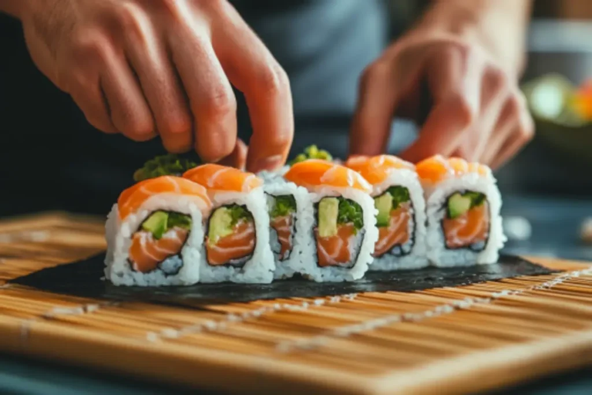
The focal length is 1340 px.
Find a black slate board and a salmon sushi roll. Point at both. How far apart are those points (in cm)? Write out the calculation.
Black slate board: at (204, 295), depth ≈ 52.1 cm
Salmon sushi roll: at (335, 221), depth ≈ 56.8 cm
Difference in the image plane ≈ 5.9 cm
Depth difference = 56.8 − 52.1 = 4.7 cm
Total distance = √(difference in the image plane² + depth difference²) = √(5.9² + 4.7²) = 7.5 cm
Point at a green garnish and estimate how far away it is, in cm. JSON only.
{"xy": [163, 167], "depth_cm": 57.7}
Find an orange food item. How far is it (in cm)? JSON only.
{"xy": [156, 188], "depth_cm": 54.7}
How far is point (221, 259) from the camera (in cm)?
55.7
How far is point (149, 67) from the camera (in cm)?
52.0
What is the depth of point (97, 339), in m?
0.444
